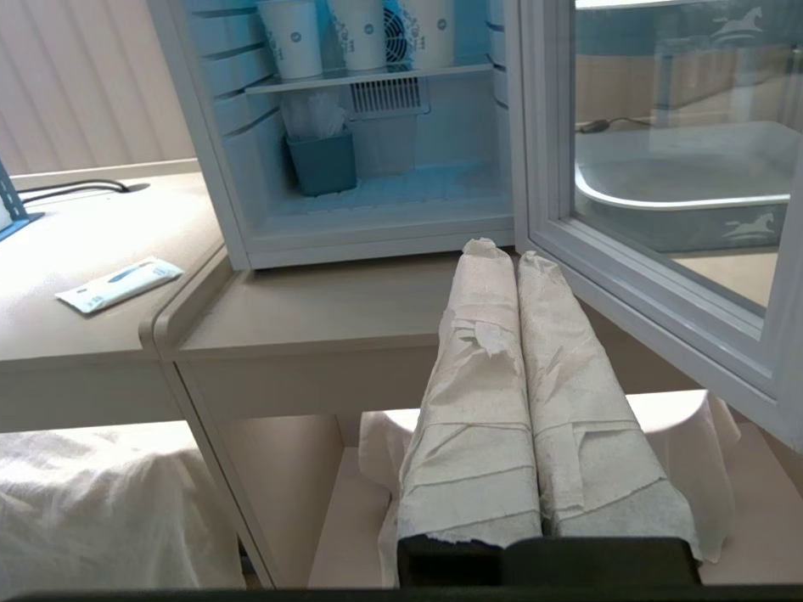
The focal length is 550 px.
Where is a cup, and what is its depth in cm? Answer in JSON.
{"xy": [291, 43], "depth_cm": 66.8}
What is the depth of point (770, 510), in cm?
93.0
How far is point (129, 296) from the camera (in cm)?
64.3
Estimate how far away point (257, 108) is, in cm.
66.6
